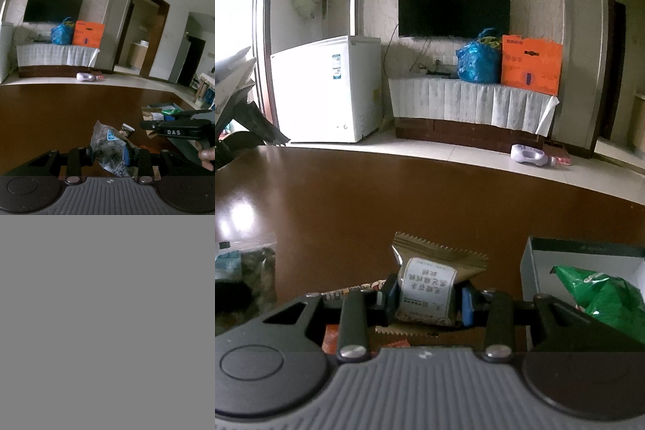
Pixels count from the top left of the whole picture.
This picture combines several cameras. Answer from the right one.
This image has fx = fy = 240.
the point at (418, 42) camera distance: 2004 millimetres.
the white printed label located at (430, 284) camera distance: 122 millimetres.
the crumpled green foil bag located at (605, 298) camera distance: 142 millimetres.
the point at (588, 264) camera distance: 253 millimetres.
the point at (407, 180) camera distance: 443 millimetres.
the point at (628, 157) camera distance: 2391 millimetres.
